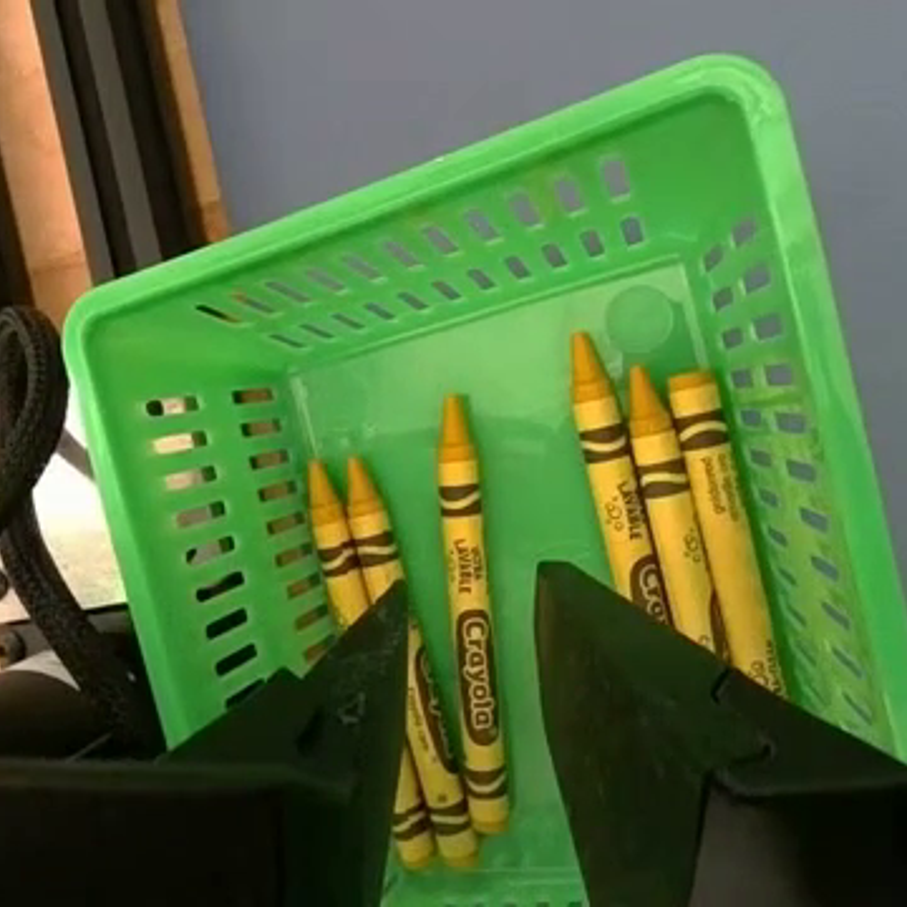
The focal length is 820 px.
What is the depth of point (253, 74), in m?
0.189
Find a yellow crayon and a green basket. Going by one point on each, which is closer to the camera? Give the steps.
Yellow crayon: pixel (454, 457), depth: about 16.5 cm
Green basket: pixel (616, 225), depth: about 13.5 cm
Depths: 13.5 < 16.5
Closer to the camera: green basket
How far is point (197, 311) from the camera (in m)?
0.138
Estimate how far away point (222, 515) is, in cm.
15.9
